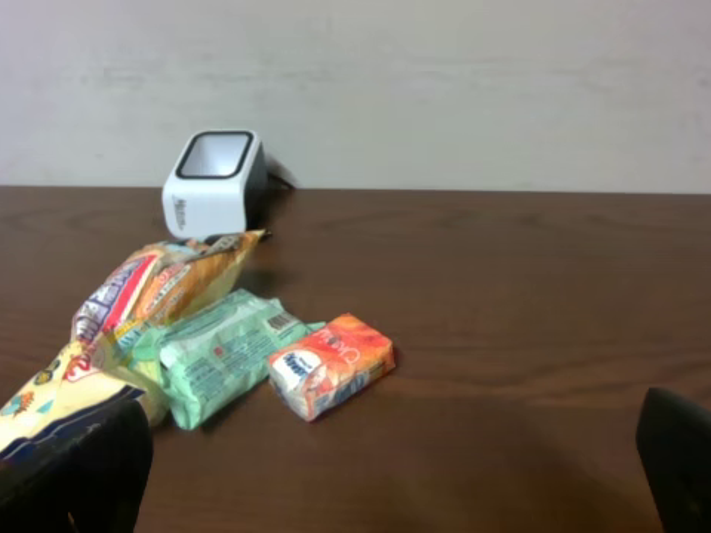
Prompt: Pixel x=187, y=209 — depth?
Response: It's 50.3 centimeters away.

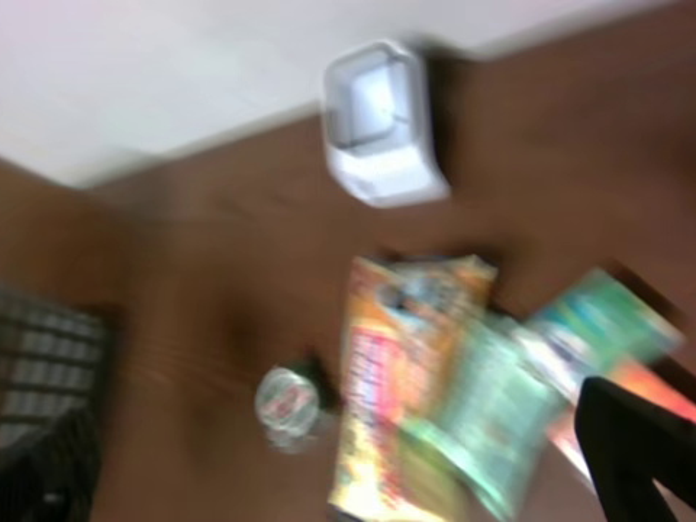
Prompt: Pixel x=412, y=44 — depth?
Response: It's 46.7 centimeters away.

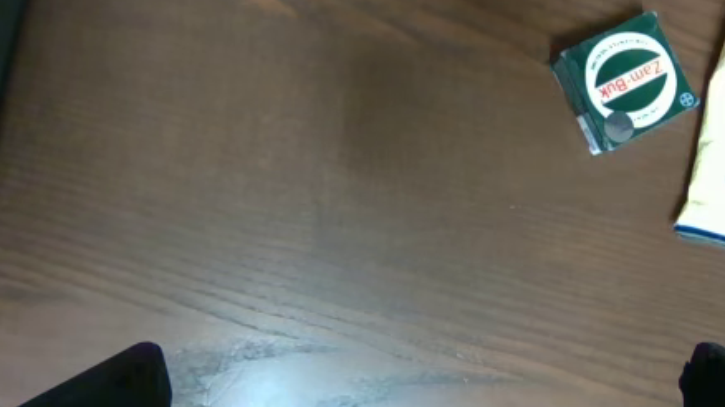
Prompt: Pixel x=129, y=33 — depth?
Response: It's 31.3 centimeters away.

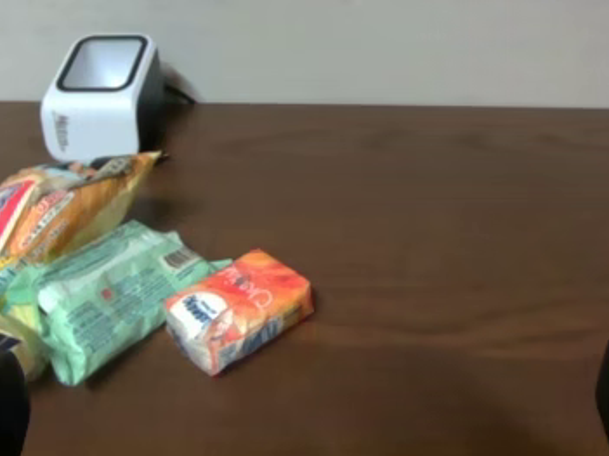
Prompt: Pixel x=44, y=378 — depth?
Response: It's 30.7 centimeters away.

